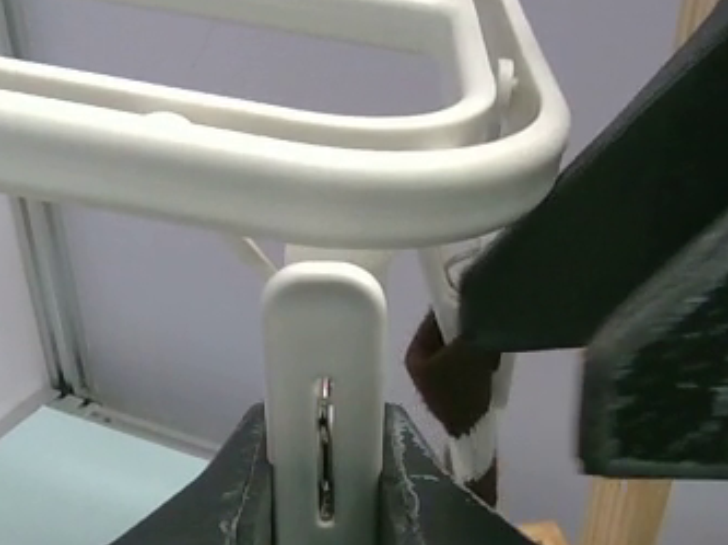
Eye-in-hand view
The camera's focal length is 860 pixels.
Can you measure the spot at (506, 342) to the white clip seen at (326, 351) (inches)? Tell me briefly.
Estimated: 1.8 inches.
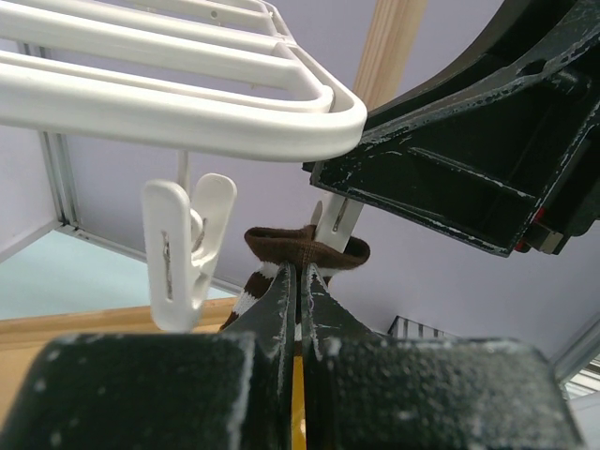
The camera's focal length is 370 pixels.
Can you measure the dark cuff seen at (281, 242) to the spot at (479, 292) (inches)? Tell me briefly.
Estimated: 23.4 inches.
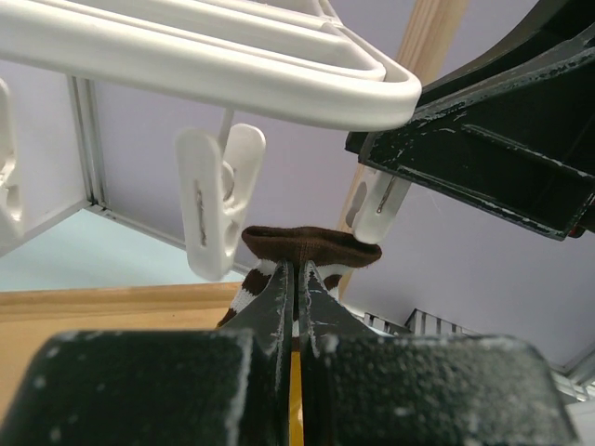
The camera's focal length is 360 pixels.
Can you measure the clip seen at (376, 214) to the spot at (543, 427) (inches)? Tell me briefly.
Estimated: 5.1 inches.
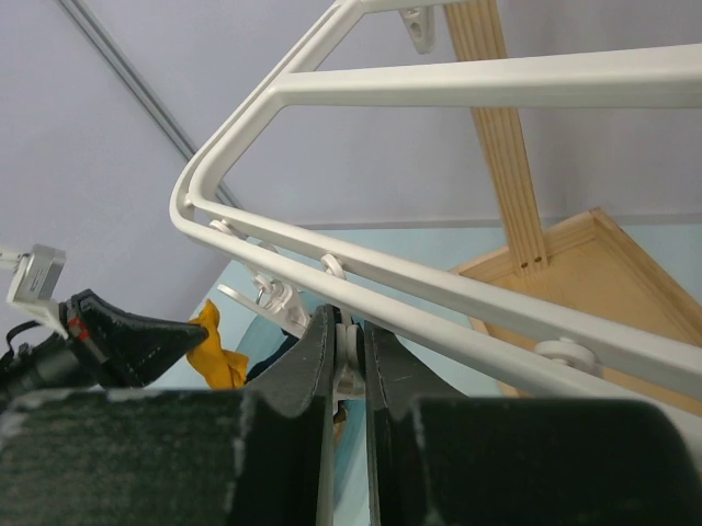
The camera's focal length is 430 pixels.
Can you measure the spot at (18, 204) to the small white clip seen at (347, 349) (inches)? Tell me briefly.
Estimated: 31.6 inches.
